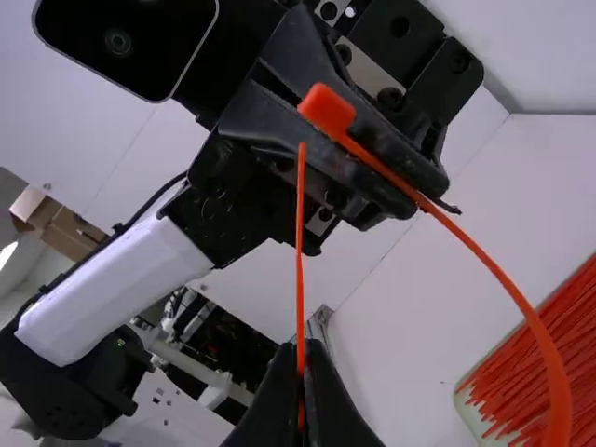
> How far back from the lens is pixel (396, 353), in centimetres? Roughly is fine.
65 cm
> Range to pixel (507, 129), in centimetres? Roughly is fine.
79 cm
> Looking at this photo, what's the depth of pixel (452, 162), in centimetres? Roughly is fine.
83 cm
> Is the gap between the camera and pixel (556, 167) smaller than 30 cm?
No
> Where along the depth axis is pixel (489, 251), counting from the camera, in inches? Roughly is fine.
24 in
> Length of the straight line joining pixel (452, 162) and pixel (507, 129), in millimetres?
130 mm
